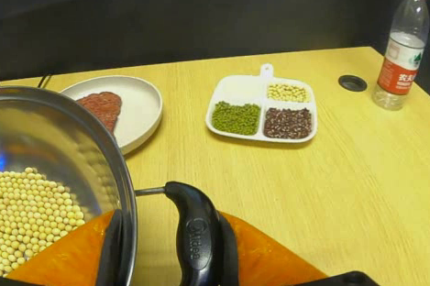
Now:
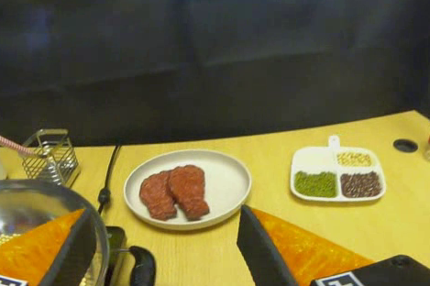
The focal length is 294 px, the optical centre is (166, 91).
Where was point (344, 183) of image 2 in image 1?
[268, 119]
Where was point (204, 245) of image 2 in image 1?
hidden
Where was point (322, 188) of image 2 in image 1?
[242, 122]
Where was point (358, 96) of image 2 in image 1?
[302, 27]
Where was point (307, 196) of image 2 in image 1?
[223, 131]
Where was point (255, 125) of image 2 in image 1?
[185, 53]
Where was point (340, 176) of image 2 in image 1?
[266, 110]
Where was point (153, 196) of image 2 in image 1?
hidden
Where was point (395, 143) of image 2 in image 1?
[341, 79]
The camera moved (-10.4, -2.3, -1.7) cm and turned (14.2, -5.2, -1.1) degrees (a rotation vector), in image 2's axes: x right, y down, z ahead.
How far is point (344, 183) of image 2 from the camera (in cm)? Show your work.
Same point in image 1: (268, 119)
Lens distortion: too large to triangulate
Depth ≈ 38.6 cm
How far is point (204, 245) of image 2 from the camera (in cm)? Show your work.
Same point in image 1: hidden, so can't triangulate
Depth ≈ 34.8 cm
